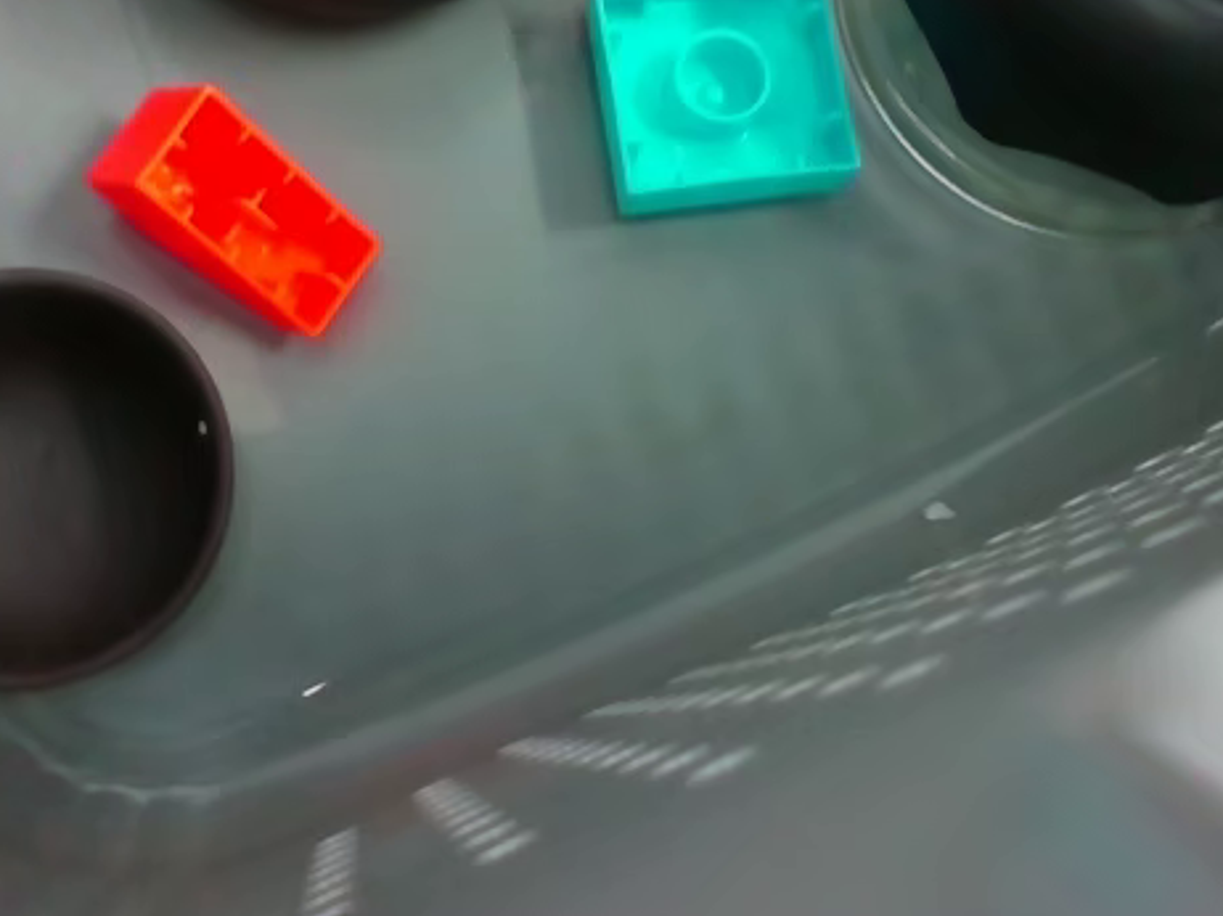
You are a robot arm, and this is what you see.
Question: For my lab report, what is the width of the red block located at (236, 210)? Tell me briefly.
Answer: Width-wise, the red block located at (236, 210) comes in at 1.9 centimetres.

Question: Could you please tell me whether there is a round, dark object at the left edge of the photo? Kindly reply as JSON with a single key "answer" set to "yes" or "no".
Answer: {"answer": "yes"}

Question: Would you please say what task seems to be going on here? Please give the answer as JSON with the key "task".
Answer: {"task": "possibly picking up or sorting toy blocks and other items in a grey container"}

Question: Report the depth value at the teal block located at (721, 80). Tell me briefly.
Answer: From the lens, the teal block located at (721, 80) is about 21.7 centimetres away.

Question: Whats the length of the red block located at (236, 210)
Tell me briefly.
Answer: Along its longest axis, the red block located at (236, 210) measures 3.5 centimetres.

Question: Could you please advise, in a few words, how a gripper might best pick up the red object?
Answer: Grip its two long sides gently.

